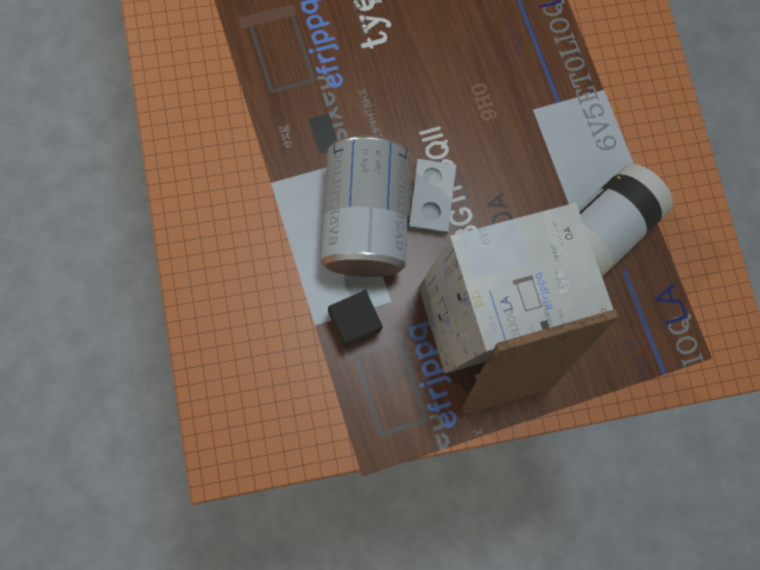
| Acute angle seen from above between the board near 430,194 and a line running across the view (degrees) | 82° |
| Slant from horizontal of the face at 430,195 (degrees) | 1° |
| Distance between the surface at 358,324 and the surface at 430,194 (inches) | 6 inches |
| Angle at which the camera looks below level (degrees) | 78° |
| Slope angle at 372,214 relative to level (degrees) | 6° |
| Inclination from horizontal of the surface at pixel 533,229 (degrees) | 0° |
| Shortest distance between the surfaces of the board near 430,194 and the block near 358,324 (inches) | 3 inches |
